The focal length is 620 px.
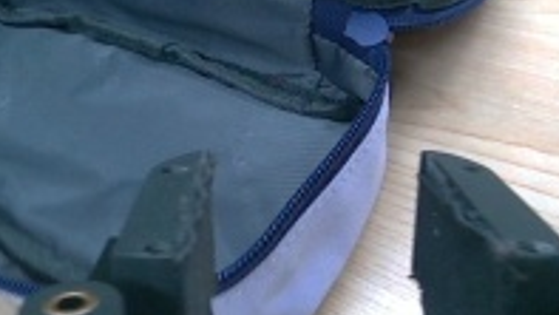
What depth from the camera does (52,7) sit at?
0.850 ft

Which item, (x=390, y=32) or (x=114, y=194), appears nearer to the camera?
(x=390, y=32)

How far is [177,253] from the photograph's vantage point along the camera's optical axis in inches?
2.89

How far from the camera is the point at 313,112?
200 millimetres

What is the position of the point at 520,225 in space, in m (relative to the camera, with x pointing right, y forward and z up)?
(0.030, 0.078, -0.009)

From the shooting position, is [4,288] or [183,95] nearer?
[4,288]

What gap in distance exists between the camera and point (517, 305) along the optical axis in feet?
0.240

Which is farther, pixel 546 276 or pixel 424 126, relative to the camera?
pixel 424 126

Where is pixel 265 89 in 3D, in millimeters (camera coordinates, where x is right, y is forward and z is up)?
(-5, 210, 23)

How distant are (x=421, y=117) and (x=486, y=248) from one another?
13.2 cm

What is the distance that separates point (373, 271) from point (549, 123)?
0.073 metres

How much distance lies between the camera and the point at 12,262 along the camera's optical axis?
18.7 centimetres

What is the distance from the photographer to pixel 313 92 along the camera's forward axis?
204 millimetres

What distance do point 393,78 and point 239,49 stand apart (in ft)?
0.178

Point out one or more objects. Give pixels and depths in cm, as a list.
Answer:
- soft pouch (92, 109): 22.4 cm

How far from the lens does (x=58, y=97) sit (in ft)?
0.756

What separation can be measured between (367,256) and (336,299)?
1.6cm

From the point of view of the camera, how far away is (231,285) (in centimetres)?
13.5
